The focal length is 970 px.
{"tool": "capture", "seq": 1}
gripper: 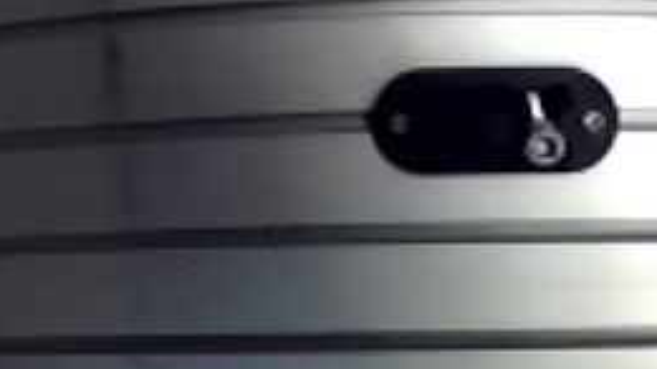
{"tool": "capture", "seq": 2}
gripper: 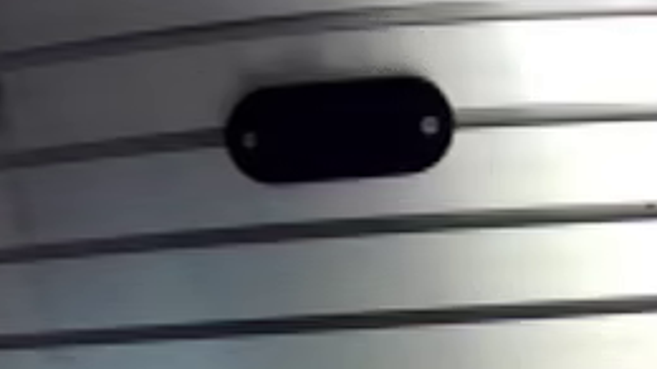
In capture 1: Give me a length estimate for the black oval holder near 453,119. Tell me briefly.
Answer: Around 4.2 in long.
